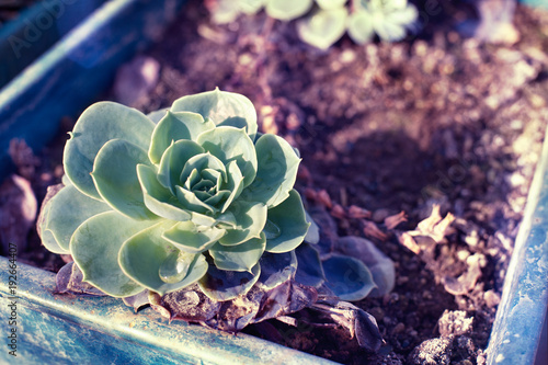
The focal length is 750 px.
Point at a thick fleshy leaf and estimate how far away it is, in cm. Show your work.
Position in the image: (100, 135)
Endpoints: (66, 173), (134, 109)
Size in the image = √((134 - 66)² + (173 - 109)²) = 93 px
True size ≈ 4.4 cm
Distance = focal length × true size / size in the image = 750 × 4.4 / 93 = 35.5 cm
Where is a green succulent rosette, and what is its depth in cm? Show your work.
Position in the image: (175, 196)
Endpoints: (44, 207), (294, 190)
Size in the image = √((294 - 44)² + (207 - 190)²) = 251 px
True size ≈ 11.3 cm
Distance = focal length × true size / size in the image = 750 × 11.3 / 251 = 33.8 cm
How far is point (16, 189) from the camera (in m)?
0.446
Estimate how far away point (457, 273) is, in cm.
41.2
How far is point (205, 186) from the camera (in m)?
0.337
